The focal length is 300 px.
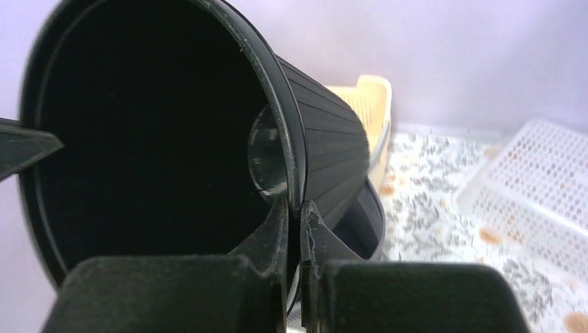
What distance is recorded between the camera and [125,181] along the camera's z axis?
0.859ft

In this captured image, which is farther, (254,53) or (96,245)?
(96,245)

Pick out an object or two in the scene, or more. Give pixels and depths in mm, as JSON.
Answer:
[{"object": "white basket", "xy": [534, 180], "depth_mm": 628}]

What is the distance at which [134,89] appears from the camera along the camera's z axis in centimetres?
24.7

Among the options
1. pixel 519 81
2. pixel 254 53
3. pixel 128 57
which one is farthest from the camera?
pixel 519 81

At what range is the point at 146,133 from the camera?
0.870 ft

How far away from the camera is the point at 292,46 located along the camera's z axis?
0.73 meters

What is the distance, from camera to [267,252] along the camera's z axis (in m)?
0.08

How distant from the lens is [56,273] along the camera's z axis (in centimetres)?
22.8

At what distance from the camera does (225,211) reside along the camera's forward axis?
27.6cm

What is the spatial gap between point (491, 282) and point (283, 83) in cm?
11.9

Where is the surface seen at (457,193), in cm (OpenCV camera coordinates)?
(35.7, 5.3, 66.0)

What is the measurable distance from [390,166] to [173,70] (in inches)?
23.97

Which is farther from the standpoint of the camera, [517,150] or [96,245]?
[517,150]

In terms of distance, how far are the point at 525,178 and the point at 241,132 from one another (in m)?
0.65

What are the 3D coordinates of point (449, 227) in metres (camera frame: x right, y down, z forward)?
(0.320, 0.121, 0.623)

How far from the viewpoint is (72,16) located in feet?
0.64

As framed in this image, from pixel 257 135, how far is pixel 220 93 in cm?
5.5
